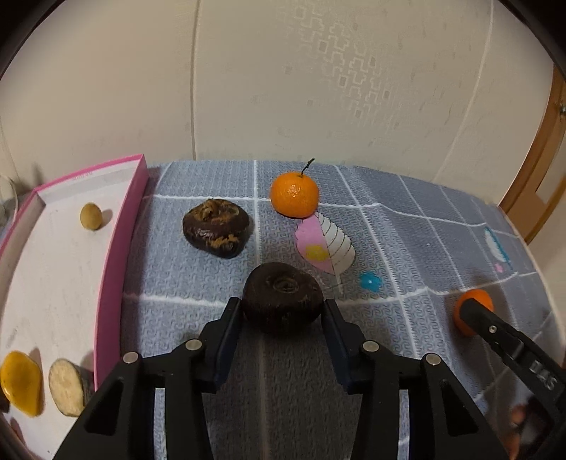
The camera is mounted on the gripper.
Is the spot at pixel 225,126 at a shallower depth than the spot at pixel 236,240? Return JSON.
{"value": false}
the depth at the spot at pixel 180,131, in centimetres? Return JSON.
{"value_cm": 21.0}
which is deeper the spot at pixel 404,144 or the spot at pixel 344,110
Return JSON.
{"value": "spot at pixel 404,144"}
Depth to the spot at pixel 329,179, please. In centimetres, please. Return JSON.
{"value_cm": 23.6}
